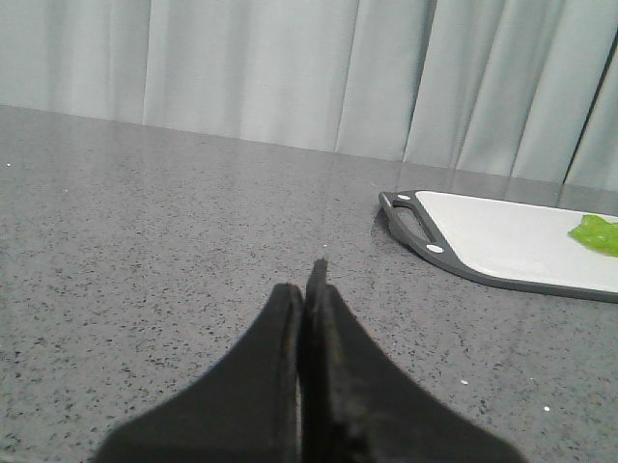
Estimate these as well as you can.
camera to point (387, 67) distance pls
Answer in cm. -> 74.0
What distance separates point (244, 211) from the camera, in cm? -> 47.2
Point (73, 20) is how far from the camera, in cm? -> 70.8
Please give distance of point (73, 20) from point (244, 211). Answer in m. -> 0.465
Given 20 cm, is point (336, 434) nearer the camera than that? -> yep
